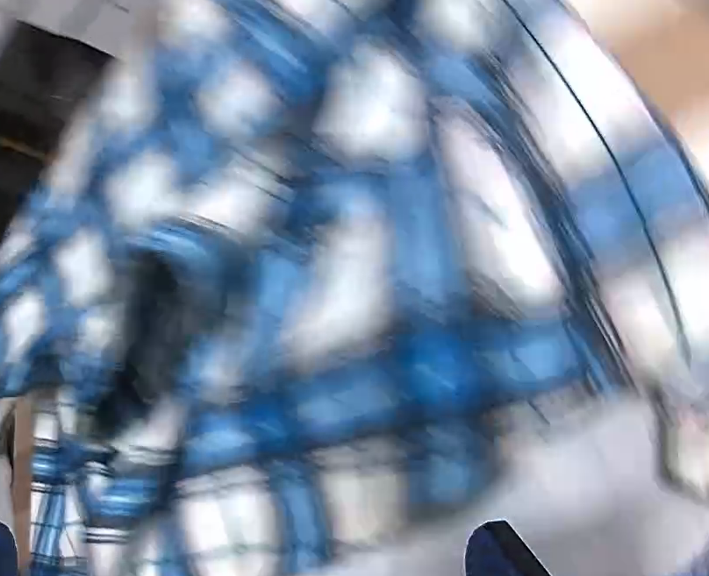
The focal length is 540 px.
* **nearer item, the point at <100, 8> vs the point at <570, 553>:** The point at <570, 553>.
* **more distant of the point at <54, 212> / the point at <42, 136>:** The point at <42, 136>.
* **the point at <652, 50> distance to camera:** 18 centimeters.
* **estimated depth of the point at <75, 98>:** 153 centimeters.
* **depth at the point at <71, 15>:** 124 centimeters.
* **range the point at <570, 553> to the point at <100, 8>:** 160 centimeters.
